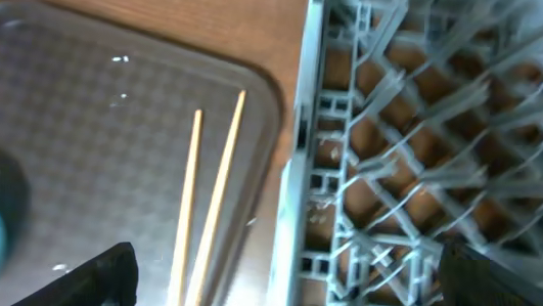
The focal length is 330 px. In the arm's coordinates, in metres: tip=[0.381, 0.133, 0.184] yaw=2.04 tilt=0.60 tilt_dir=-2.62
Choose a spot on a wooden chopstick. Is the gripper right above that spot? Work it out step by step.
Wooden chopstick: at (194, 291)
Going straight down, the gripper lands at: (296, 237)
Error right in the image ≈ -0.085 m
Error up in the image ≈ -0.053 m
Image right, in the arm's axes = (cos(yaw), sin(yaw)) = (cos(2.04), sin(2.04)) = (-0.452, 0.892)
Image up, in the arm's axes = (-sin(yaw), cos(yaw)) = (-0.892, -0.452)
Move = error right · image right + error up · image up = -0.085 · (-0.452, 0.892) + (-0.053) · (-0.892, -0.452) = (0.086, -0.052) m
Target = tip + move = (0.381, 0.133) + (0.086, -0.052) = (0.467, 0.081) m
Length of the move = √(0.086² + (-0.052)²) = 0.100 m
Lined up (within 0.02 m)? 0.100 ≥ 0.02, so no
